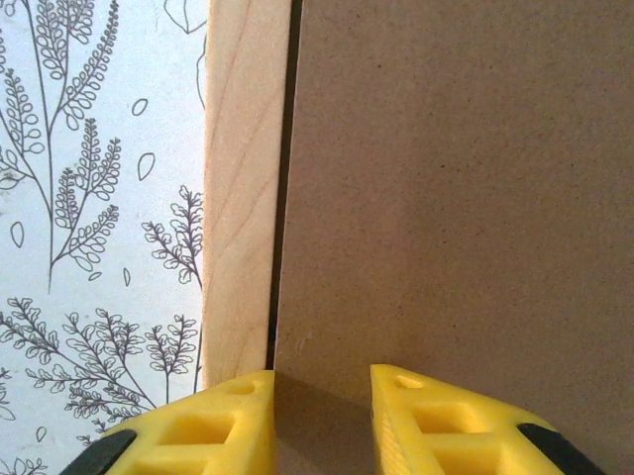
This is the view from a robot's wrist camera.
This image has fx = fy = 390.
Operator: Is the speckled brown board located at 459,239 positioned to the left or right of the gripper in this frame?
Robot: Right, as far as I can tell.
